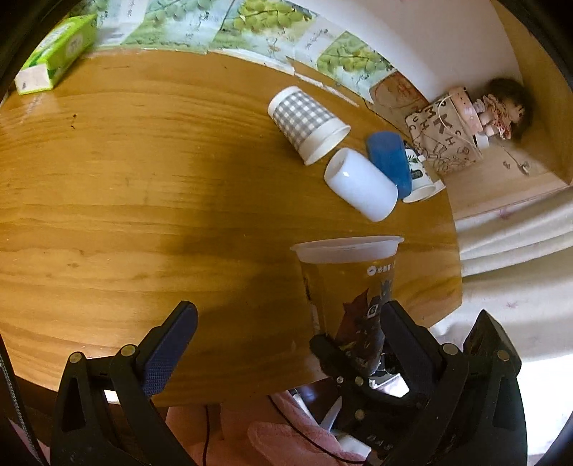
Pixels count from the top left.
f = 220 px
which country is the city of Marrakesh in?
Marrakesh is in Morocco.
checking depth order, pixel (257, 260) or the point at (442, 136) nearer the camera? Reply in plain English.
Depth-wise, of pixel (257, 260) and the point at (442, 136), the nearer is pixel (257, 260).
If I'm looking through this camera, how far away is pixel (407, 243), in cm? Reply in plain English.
Pixel (407, 243) has a depth from the camera of 35.1cm.
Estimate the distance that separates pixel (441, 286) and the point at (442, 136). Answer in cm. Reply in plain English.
A straight line from pixel (441, 286) to the point at (442, 136) would be 36.3cm long.
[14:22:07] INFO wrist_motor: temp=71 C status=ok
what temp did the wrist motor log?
71 C
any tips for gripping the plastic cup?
grip gently and keep it level
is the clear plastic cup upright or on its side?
upright
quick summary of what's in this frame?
A black gripper reaches over a wooden table toward a clear plastic cup holding something dark, with a few small containers and a patterned cloth or paper near the far edge.
